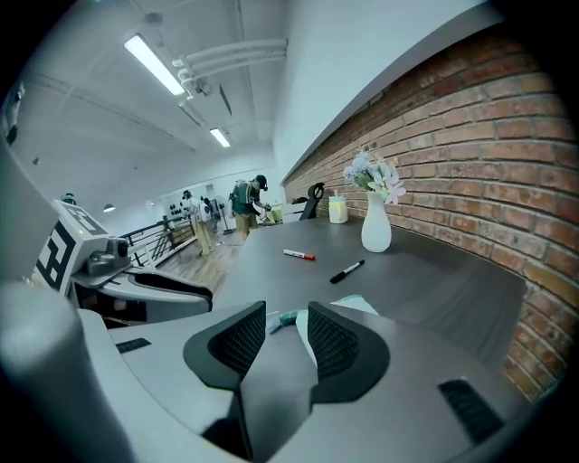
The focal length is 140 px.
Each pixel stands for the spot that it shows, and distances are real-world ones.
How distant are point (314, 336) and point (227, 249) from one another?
3466 millimetres

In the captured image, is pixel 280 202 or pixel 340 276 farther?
pixel 280 202

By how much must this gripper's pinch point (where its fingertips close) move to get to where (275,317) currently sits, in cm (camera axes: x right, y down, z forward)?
(-1.3, 10.7, 14.3)

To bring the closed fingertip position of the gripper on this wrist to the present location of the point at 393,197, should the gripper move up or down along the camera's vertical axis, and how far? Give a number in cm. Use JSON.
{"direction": "up", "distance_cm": 15.9}

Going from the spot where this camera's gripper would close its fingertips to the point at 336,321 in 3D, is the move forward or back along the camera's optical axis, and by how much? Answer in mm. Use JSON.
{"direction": "back", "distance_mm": 40}

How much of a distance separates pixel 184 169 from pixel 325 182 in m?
5.422

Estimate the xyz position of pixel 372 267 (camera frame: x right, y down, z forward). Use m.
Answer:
(0.247, 0.086, 0.350)

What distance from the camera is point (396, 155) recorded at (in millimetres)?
489

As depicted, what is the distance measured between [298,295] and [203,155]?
5.885m

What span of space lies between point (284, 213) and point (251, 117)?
297.3 cm

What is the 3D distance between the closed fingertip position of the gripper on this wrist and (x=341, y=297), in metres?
0.224

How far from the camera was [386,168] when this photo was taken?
31.4cm

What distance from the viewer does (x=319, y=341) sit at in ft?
0.259

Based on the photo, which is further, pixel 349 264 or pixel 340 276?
pixel 349 264

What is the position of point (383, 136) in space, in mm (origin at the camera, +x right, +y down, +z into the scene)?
(502, -522, 523)

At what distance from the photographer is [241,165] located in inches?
176.69

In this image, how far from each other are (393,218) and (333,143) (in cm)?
82.0

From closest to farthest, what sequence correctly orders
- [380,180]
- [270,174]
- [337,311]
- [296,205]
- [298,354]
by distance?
[337,311] → [298,354] → [380,180] → [296,205] → [270,174]

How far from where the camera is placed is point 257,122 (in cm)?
302.3

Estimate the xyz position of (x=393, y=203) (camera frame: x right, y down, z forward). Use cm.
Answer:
(29.6, -9.4, 31.3)

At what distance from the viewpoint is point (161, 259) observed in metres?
3.074

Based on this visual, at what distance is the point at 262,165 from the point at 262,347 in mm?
5195

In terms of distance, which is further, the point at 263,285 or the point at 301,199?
the point at 301,199

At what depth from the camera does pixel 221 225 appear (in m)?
5.101

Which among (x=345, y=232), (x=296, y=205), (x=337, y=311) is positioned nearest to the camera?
(x=337, y=311)

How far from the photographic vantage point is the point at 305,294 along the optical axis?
309mm

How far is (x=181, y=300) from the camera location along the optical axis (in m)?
0.101
